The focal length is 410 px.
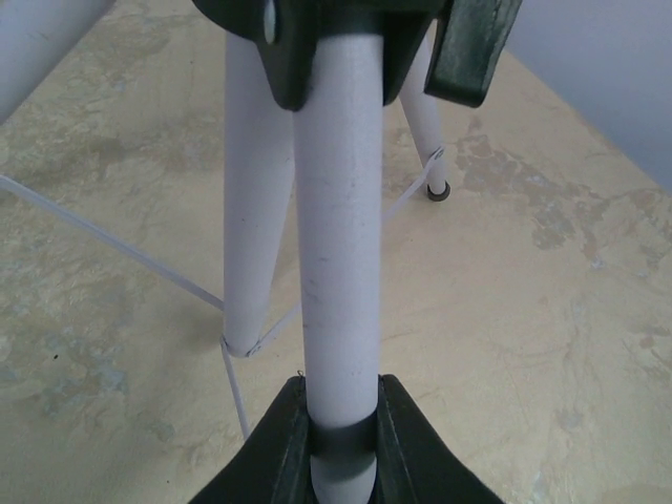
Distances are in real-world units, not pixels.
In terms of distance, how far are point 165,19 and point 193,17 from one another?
0.03 metres

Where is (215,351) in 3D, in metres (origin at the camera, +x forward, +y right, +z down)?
(0.260, -0.077, 0.062)

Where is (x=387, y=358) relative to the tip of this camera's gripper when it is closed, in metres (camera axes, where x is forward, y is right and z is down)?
(0.190, 0.034, 0.039)

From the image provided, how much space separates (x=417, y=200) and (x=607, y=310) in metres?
0.19

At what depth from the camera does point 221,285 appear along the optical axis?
0.932 ft

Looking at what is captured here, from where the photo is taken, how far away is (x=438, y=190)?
36.5 cm

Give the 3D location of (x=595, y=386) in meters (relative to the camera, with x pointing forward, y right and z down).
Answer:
(0.312, 0.199, 0.103)

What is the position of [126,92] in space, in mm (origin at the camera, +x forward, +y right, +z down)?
(356, -185, -140)

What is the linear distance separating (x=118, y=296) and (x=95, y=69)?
0.744ft

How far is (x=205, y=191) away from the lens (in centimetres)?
32.1

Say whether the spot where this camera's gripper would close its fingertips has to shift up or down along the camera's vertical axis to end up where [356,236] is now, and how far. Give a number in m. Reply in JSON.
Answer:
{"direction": "up", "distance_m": 0.036}

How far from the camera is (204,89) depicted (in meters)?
0.38

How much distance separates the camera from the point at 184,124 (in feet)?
1.16

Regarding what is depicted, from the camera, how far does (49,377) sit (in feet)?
0.76

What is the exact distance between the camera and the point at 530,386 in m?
0.30

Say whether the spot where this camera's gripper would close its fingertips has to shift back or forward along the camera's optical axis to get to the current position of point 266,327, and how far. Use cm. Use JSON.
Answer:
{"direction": "forward", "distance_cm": 18.0}

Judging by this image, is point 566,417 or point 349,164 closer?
point 349,164

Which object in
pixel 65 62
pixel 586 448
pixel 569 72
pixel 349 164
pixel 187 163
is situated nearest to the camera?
pixel 349 164

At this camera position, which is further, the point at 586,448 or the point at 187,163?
the point at 187,163

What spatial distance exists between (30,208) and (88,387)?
138mm

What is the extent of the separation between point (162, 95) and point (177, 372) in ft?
0.82

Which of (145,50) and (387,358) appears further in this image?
(145,50)

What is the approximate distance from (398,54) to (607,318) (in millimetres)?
374

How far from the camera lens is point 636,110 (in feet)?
1.71

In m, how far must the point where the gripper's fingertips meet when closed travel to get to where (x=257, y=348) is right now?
0.17

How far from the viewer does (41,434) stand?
0.22 m

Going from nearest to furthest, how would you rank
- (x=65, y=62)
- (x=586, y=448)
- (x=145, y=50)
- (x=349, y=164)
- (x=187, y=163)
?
(x=349, y=164) → (x=586, y=448) → (x=187, y=163) → (x=65, y=62) → (x=145, y=50)
